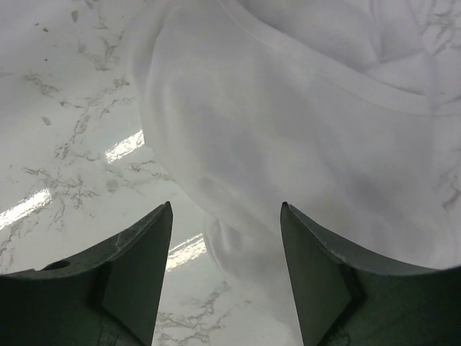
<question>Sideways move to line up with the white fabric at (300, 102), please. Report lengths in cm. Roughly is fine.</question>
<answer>6 centimeters right</answer>
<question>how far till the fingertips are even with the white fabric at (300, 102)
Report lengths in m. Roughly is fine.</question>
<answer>about 0.13 meters</answer>
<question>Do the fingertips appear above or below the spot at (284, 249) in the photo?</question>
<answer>above</answer>
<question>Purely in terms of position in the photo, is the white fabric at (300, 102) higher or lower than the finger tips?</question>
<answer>higher</answer>
